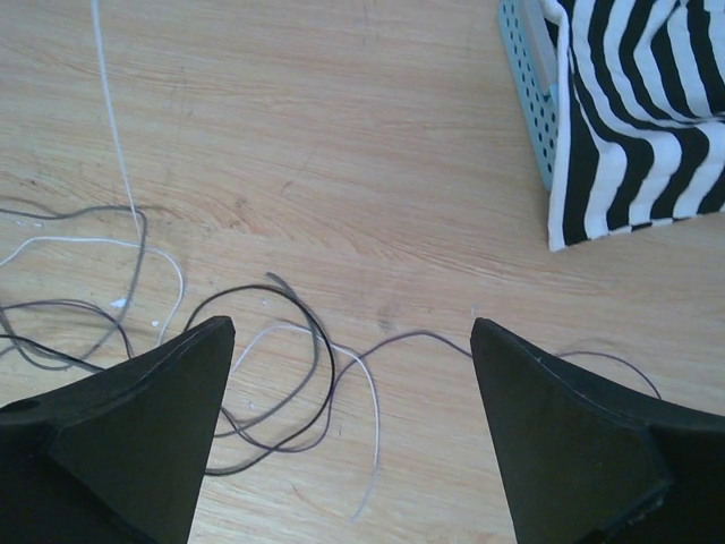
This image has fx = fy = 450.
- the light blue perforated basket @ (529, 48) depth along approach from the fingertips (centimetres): 30
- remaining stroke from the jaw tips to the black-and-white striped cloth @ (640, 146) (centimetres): 18
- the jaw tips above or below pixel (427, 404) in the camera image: above
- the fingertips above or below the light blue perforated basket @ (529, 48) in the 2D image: below
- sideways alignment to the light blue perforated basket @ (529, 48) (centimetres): right: 14
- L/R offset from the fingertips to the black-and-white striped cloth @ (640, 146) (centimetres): right: 20
